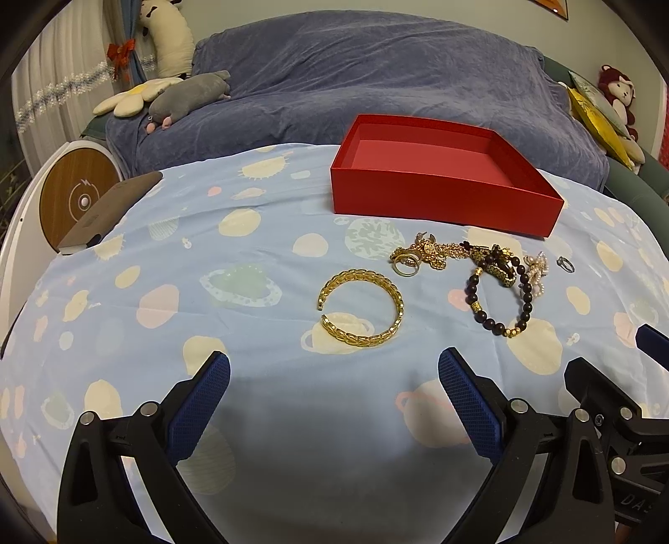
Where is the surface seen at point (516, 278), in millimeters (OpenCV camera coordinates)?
(146, -2, 173)

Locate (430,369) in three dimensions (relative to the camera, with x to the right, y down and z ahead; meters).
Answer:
(0.055, 0.052, 0.140)

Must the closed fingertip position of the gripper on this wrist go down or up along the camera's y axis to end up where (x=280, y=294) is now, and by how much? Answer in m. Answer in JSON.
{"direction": "up", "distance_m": 0.025}

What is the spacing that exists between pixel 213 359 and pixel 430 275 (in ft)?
0.52

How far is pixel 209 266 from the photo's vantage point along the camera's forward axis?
0.21 metres

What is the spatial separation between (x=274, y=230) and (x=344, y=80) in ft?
3.40

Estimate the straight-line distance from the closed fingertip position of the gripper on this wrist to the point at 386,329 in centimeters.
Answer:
4.4

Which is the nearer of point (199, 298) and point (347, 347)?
point (347, 347)

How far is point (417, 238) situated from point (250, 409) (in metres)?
0.18

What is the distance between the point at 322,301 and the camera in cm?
17.7

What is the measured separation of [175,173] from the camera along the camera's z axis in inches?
14.85

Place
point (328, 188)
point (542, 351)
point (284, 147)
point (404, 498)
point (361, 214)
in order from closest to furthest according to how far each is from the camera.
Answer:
1. point (404, 498)
2. point (542, 351)
3. point (361, 214)
4. point (328, 188)
5. point (284, 147)

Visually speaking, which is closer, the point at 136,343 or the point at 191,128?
the point at 136,343

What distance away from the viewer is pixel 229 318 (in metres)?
0.17

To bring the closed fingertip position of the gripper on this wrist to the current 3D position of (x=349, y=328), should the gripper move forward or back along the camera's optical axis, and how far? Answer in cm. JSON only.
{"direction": "forward", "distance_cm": 3.2}

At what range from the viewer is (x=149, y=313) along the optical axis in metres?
0.17

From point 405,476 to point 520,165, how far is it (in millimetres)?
376

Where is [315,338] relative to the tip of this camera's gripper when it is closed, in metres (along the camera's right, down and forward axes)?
(-0.012, 0.001, 0.028)

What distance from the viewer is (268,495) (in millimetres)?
94

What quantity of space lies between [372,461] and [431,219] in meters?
0.21

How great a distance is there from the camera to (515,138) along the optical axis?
0.63m

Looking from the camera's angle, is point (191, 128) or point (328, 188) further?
point (191, 128)

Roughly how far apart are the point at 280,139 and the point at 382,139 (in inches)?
20.10

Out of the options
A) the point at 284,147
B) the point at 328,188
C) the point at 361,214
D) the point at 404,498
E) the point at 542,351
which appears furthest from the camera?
the point at 284,147

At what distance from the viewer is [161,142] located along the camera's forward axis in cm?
74.5

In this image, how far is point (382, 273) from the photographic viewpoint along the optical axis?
193 millimetres

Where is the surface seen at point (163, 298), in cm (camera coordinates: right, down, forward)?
(-14.5, 1.5, 18.3)
